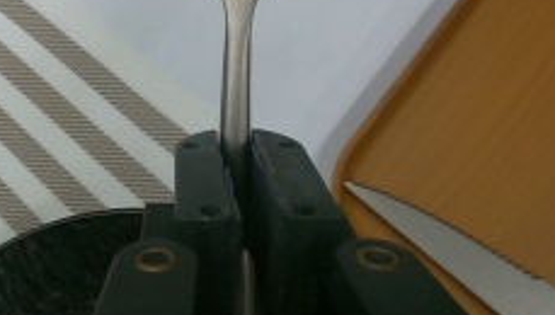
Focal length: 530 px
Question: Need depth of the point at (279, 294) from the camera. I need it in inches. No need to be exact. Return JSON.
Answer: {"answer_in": 3}

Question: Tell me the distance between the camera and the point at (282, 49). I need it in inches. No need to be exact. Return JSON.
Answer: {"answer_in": 9}

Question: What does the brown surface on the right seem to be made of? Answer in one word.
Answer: Wood

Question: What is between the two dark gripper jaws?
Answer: A thin, shiny, silver-coloured utensil is between the jaws.

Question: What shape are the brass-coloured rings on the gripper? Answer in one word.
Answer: Round

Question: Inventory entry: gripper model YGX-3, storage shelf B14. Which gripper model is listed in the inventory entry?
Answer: The gripper model listed is YGX-3.

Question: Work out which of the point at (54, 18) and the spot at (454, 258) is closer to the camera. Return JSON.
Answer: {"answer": "spot at (454, 258)"}

